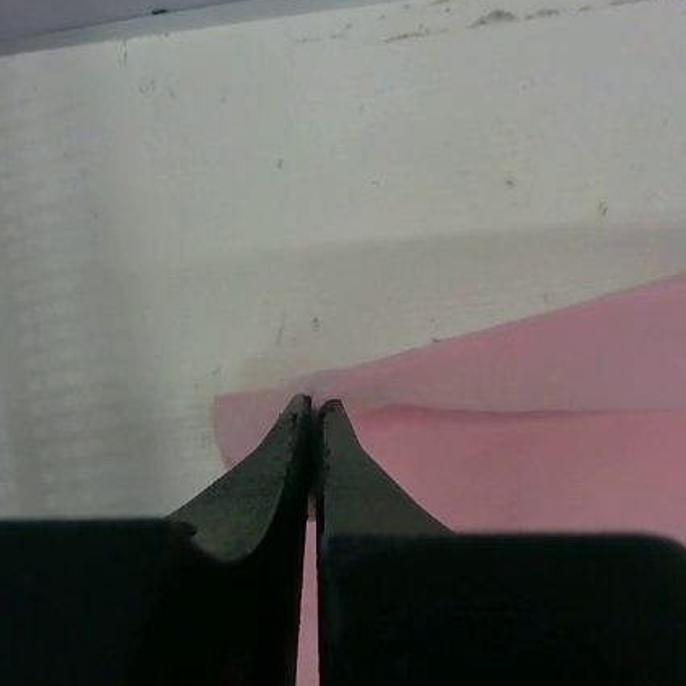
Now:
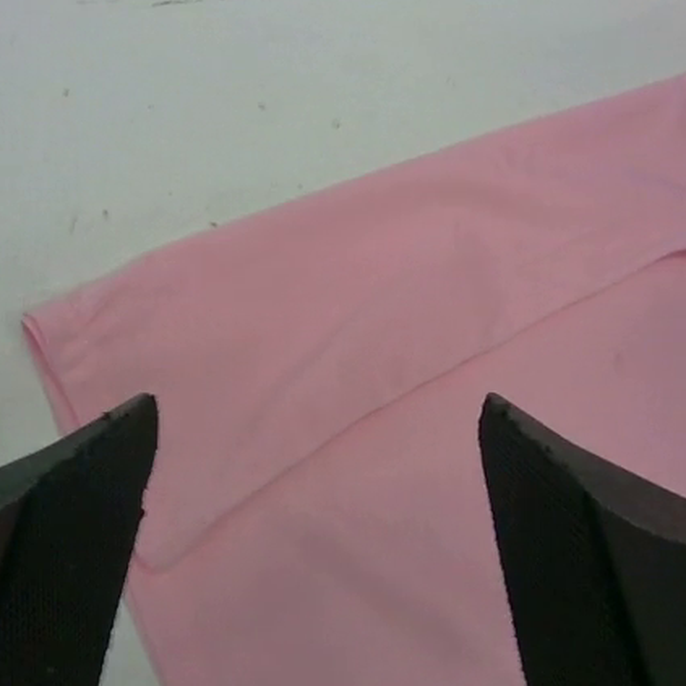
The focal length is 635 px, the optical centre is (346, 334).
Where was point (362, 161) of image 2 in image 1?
[631, 263]
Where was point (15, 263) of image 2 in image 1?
[216, 378]
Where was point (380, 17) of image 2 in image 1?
[682, 46]
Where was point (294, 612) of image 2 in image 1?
out of view
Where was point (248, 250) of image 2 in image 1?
[475, 379]
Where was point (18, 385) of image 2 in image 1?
hidden
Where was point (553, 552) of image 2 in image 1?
on the gripper
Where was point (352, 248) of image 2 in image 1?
[604, 385]
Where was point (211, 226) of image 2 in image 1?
[434, 345]
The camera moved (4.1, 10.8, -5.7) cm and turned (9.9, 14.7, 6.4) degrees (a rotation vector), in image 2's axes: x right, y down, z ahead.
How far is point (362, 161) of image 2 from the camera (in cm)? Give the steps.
Same point in image 1: (631, 263)
Lens distortion: small
Without the rotation = (631, 263) rotated by (-9.9, -14.7, -6.4) degrees = (448, 354)
Parallax in y = 354 - 161 = 193 px
Pixels from centre = 354 - 334 = 20 px
Depth = (focal length * move down - pixels from centre * move ahead) / parallax = (635 * 10.8 - 20 * (-5.7)) / 193 = (6858 - (-114)) / 193 = 6972 / 193 = 36.1 cm
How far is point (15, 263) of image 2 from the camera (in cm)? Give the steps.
Same point in image 1: (216, 378)
Lens distortion: small
Without the rotation = (216, 378) rotated by (-9.9, -14.7, -6.4) degrees = (39, 527)
Parallax in y = 527 - 263 = 264 px
Pixels from centre = 527 - 334 = 193 px
Depth = (focal length * move down - pixels from centre * move ahead) / parallax = (635 * 10.8 - 193 * (-5.7)) / 264 = (6858 - (-1100.1)) / 264 = 7958.1 / 264 = 30.1 cm
